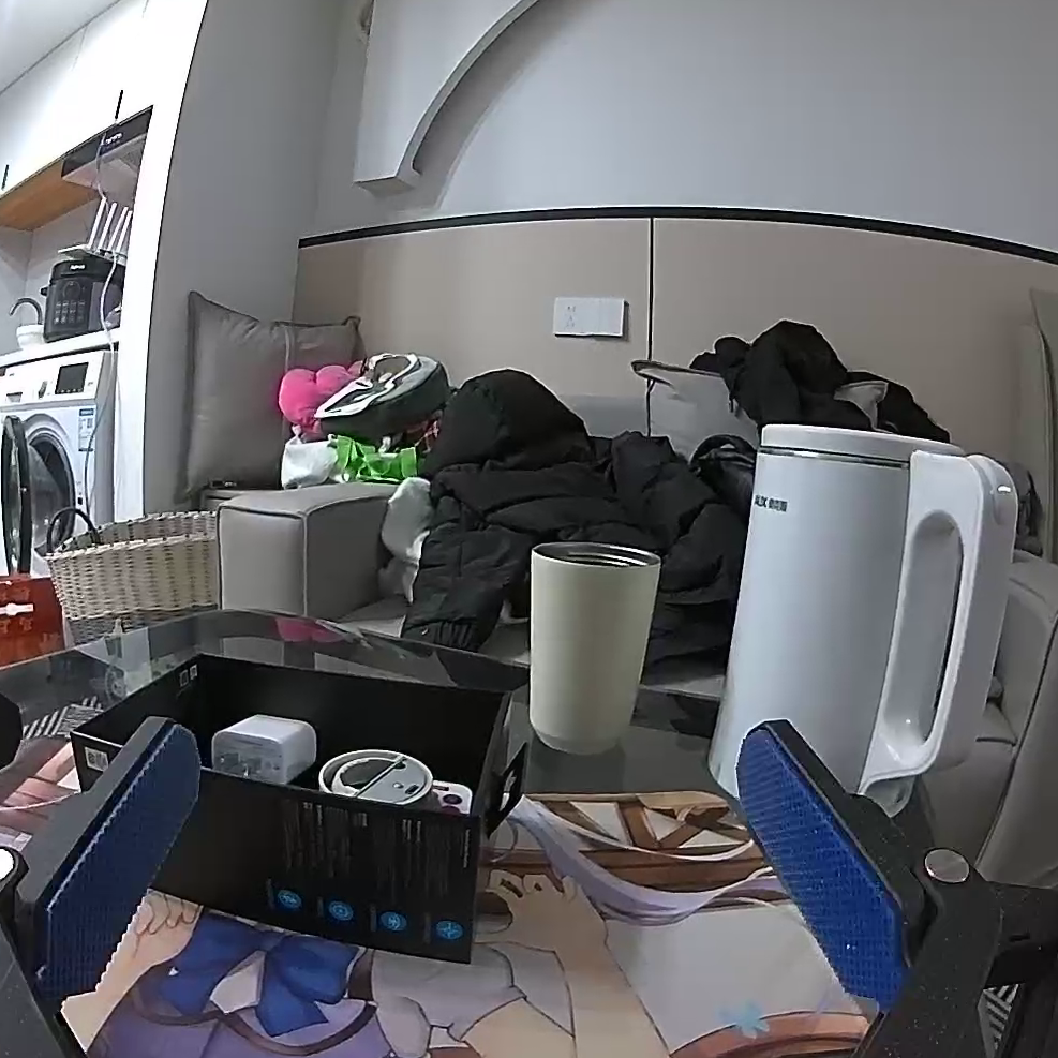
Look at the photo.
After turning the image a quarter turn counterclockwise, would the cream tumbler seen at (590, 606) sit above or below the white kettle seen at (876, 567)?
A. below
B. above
A
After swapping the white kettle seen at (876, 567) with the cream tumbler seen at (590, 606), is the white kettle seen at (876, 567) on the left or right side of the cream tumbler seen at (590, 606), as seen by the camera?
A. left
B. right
A
